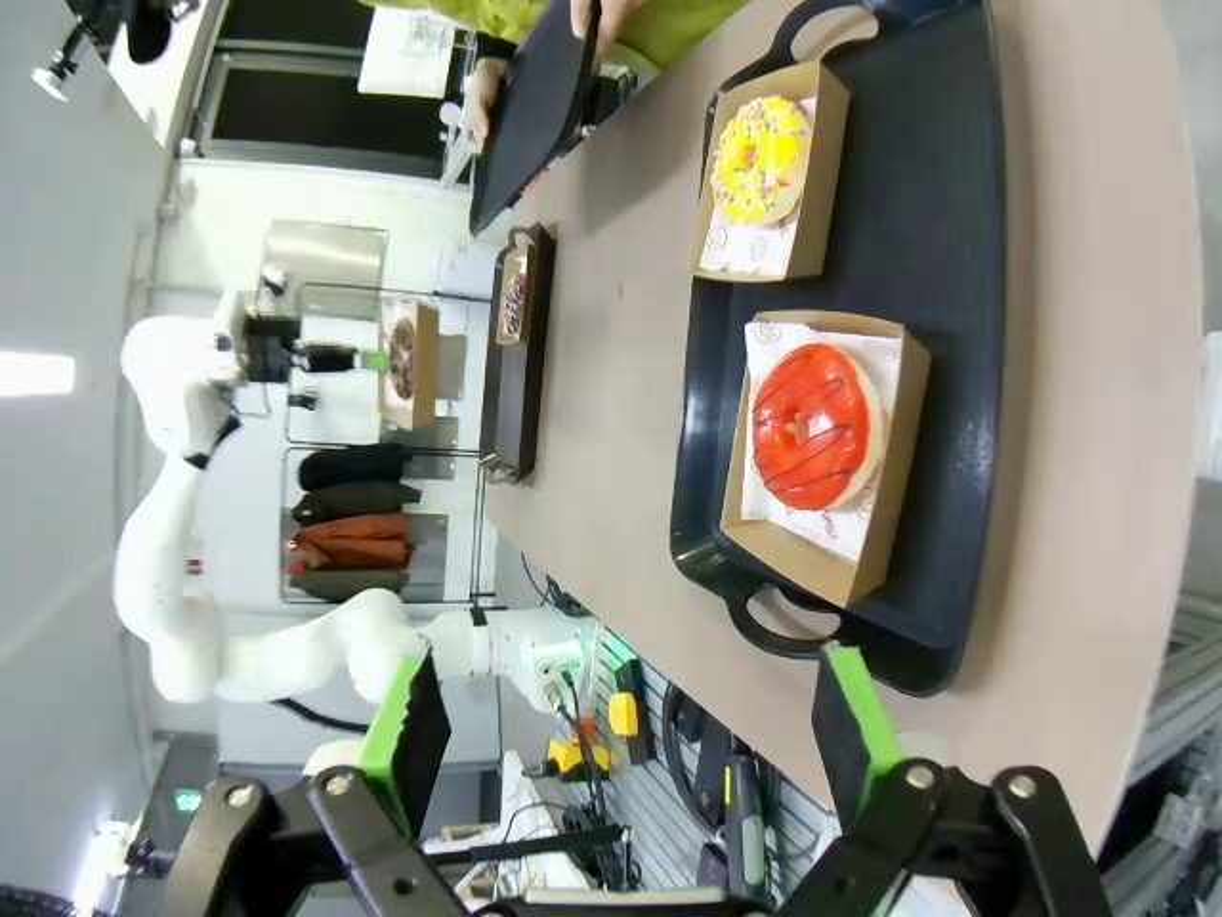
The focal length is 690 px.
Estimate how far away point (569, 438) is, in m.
0.861
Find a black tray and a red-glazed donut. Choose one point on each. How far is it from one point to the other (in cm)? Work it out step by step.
Black tray: at (919, 220), depth ~ 33.7 cm
Red-glazed donut: at (816, 415), depth ~ 36.3 cm
Offset in the image plane ~ 12.2 cm
Depth offset = 36.3 - 33.7 = 2.6 cm
Distance = sqrt(offset in the image plane**2 + depth offset**2) = sqrt(12.2**2 + 2.6**2) = 12.5 cm
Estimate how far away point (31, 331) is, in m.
2.118
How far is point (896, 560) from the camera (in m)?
0.350
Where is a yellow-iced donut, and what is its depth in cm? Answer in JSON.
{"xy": [766, 138], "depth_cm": 41.0}
